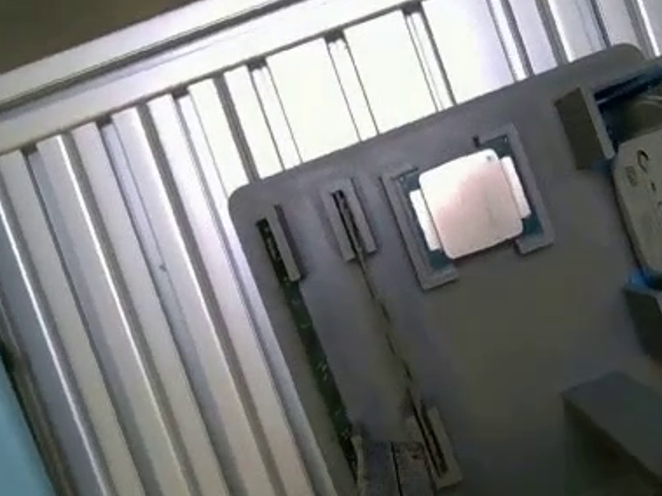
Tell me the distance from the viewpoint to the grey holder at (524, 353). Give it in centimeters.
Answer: Relative to the camera, the grey holder at (524, 353) sits at a depth of 32.4 centimeters.
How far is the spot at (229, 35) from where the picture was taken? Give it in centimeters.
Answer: The distance between the lens and the spot at (229, 35) is 33.9 centimeters.
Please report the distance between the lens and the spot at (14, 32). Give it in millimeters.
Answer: The estimated depth of the spot at (14, 32) from the camera is 1235 millimeters.
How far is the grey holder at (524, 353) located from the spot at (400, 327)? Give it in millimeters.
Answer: Going straight from the grey holder at (524, 353) to the spot at (400, 327) covers 60 millimeters.
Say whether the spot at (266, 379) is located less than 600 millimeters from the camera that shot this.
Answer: yes
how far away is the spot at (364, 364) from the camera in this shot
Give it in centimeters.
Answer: The spot at (364, 364) sits 32.8 centimeters from the camera.
